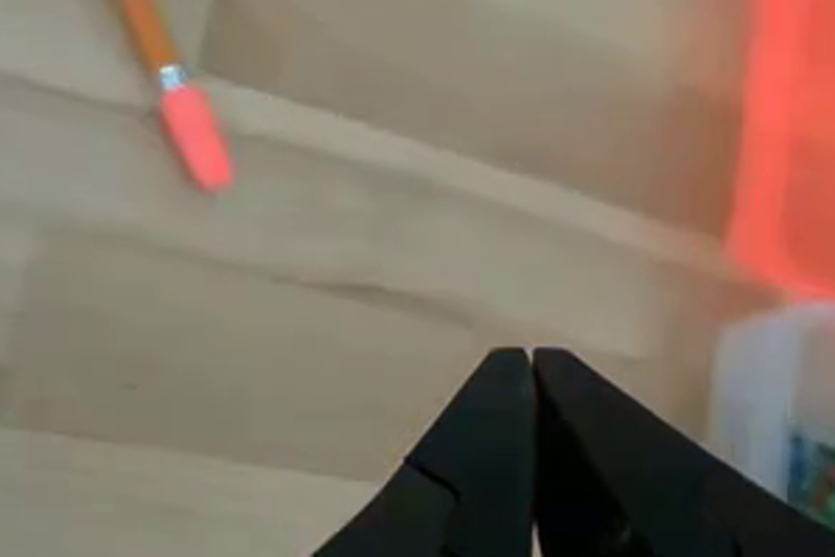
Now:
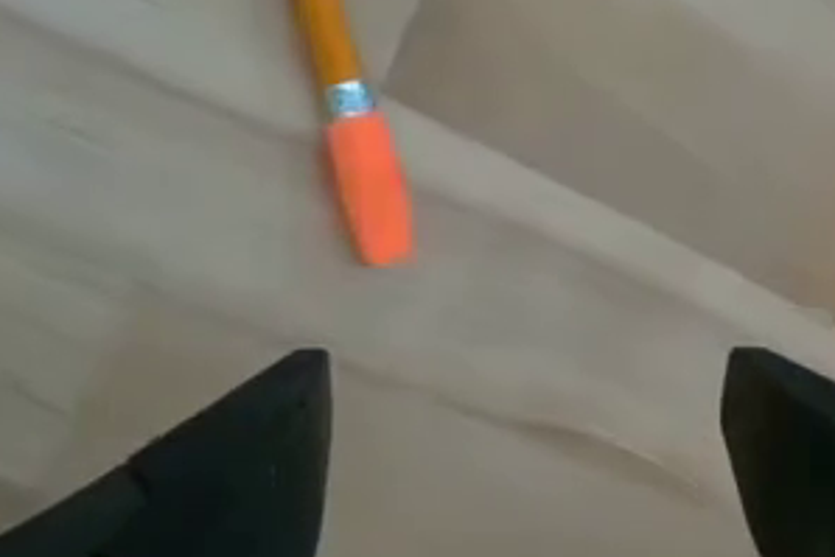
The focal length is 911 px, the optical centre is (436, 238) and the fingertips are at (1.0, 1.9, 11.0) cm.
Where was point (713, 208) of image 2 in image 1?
[456, 117]
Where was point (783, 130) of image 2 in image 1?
[504, 53]
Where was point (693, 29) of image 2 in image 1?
out of view
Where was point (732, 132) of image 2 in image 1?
[464, 60]
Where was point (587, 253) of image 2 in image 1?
[362, 162]
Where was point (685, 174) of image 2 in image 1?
[431, 96]
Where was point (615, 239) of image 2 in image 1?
[383, 149]
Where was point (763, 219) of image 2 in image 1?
[497, 120]
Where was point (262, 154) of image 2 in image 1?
[120, 126]
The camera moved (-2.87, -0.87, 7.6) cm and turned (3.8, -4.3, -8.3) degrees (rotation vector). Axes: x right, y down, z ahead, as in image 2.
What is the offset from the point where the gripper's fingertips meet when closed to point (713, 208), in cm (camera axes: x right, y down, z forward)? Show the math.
In image 1: (456, 117)
Lens distortion: small
Without the rotation = (456, 117) rotated by (-3.8, 4.3, 8.3) degrees = (537, 186)
Shift in x = 537 - 713 = -176 px
Pixels from centre = 537 - 436 = 101 px
Depth = (focal length × move right - pixels from centre × move ahead) / shift = (911 × (-2.87) - 101 × 7.6) / (-176) = (-2614.57 - 767.6) / (-176) = -3382.17 / (-176) = 19.2 cm
Right of the camera = (x - centre x) × depth / focal length = (713 - 436) × 19.2 / 911 = 5.8 cm
Down from the camera = (y - centre y) × depth / focal length = (208 - 238) × 19.2 / 911 = -0.6 cm
From the fingertips = (right, down, depth) - fingertips = (5.8, -0.6, 19.2) - (1.0, 1.9, 11.0) = (4.8, -2.5, 8.2) cm
Would the fingertips close on that exact spot? no
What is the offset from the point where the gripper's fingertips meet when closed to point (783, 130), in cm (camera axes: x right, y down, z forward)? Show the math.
In image 1: (504, 53)
Lens distortion: small
Without the rotation = (504, 53) rotated by (-3.8, 4.3, 8.3) degrees = (594, 130)
Shift in x = 594 - 783 = -189 px
Pixels from centre = 594 - 436 = 158 px
Depth = (focal length × move right - pixels from centre × move ahead) / shift = (911 × (-2.87) - 158 × 7.6) / (-189) = (-2614.57 - 1200.8) / (-189) = -3815.37 / (-189) = 20.2 cm
Right of the camera = (x - centre x) × depth / focal length = (783 - 436) × 20.2 / 911 = 7.7 cm
Down from the camera = (y - centre y) × depth / focal length = (130 - 238) × 20.2 / 911 = -2.4 cm
From the fingertips = (right, down, depth) - fingertips = (7.7, -2.4, 20.2) - (1.0, 1.9, 11.0) = (6.7, -4.3, 9.2) cm
Would the fingertips close on that exact spot? no
